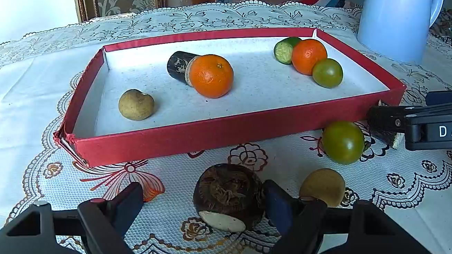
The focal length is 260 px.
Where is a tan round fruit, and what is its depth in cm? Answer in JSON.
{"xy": [136, 106], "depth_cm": 21.5}
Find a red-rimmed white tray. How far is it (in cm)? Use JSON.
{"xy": [270, 101], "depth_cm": 24.8}
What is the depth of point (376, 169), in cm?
17.1
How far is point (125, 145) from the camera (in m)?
0.171
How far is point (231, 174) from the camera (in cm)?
14.2
